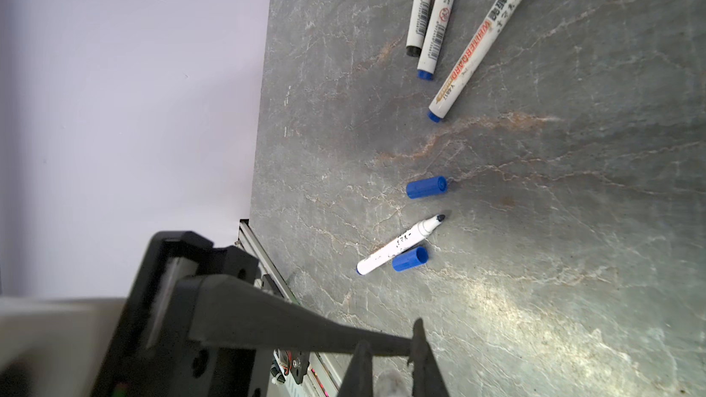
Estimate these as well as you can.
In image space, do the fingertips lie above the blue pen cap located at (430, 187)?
No.
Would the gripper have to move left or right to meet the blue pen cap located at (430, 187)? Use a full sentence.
Aligning the TCP with the blue pen cap located at (430, 187) requires a shift to the right.
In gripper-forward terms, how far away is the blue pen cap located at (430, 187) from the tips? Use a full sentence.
Looking down the gripper's axis, the fingertips are behind the blue pen cap located at (430, 187) by 14.4 centimeters.
